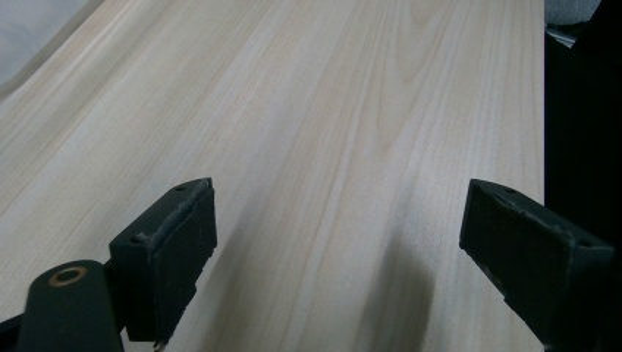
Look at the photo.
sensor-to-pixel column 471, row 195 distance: 9.0 cm
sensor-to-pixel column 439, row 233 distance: 12.3 cm
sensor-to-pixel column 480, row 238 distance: 8.8 cm
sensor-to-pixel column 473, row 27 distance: 17.6 cm
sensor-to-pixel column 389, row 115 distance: 14.5 cm
